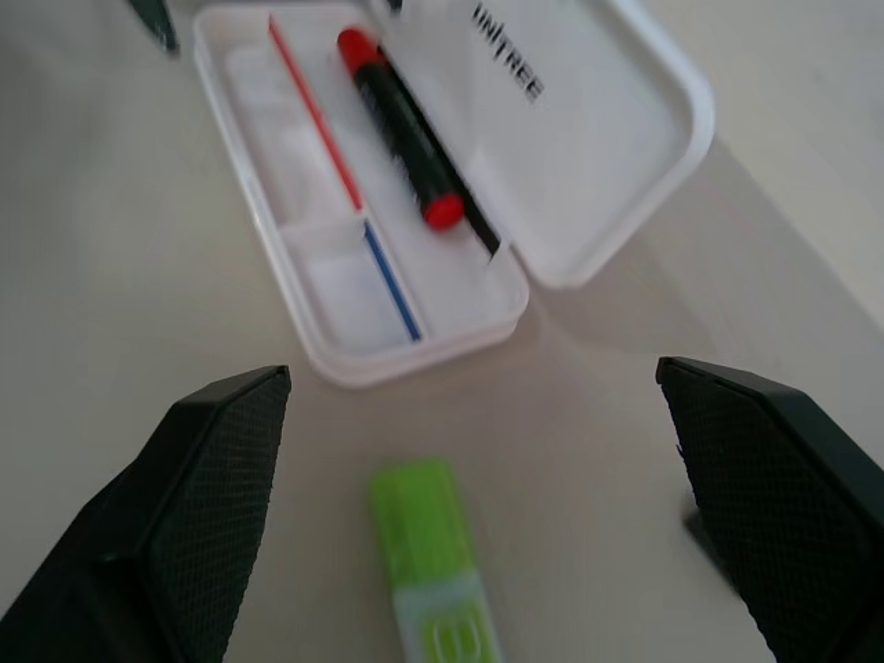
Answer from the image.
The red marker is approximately 17 mm in width.
